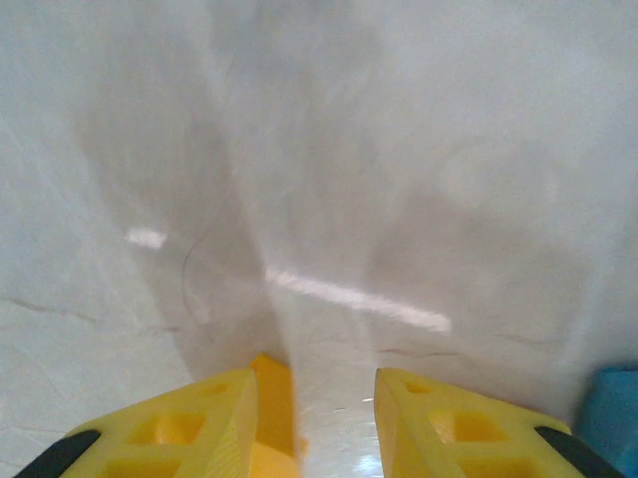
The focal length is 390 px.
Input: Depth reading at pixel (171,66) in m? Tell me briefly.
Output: Roughly 0.086 meters from the viewpoint.
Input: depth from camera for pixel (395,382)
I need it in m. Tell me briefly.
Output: It's roughly 0.079 meters from the lens.
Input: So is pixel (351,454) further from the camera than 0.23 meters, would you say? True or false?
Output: false
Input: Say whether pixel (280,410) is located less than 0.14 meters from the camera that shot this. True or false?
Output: true
